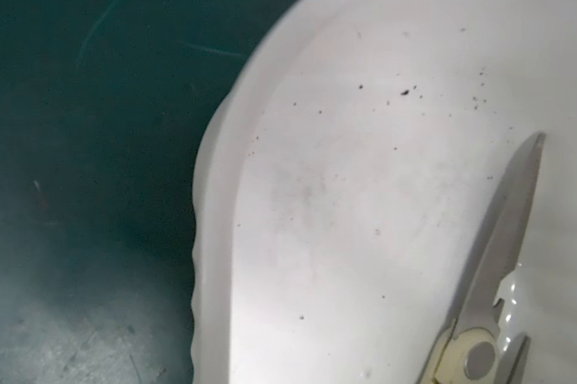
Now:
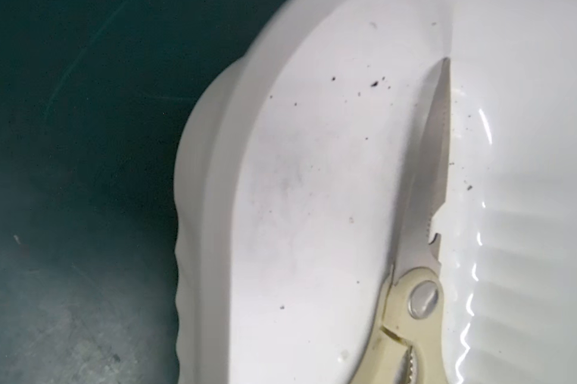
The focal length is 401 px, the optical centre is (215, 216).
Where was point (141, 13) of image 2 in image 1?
out of view
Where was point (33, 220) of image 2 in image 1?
[56, 167]
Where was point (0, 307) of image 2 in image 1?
[12, 259]
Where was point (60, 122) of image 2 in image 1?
[95, 62]
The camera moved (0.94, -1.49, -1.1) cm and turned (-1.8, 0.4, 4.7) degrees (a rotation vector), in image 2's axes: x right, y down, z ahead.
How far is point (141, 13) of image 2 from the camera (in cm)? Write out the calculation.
In image 1: out of view, so can't triangulate
Estimated depth: about 12.7 cm
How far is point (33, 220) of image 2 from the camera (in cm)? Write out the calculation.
In image 1: (56, 167)
Lens distortion: small
With the camera's turn undone = (56, 167) rotated by (1.8, -0.4, -4.7) degrees = (48, 167)
Parallax in y = 167 - 220 = -53 px
Pixels from centre = 167 - 216 = -49 px
Depth = (focal length * move down - pixels from centre * move ahead) / parallax = (401 * (-1.49) - (-49) * (-1.1)) / (-53) = (-597.49 - 53.9) / (-53) = -651.39 / (-53) = 12.3 cm
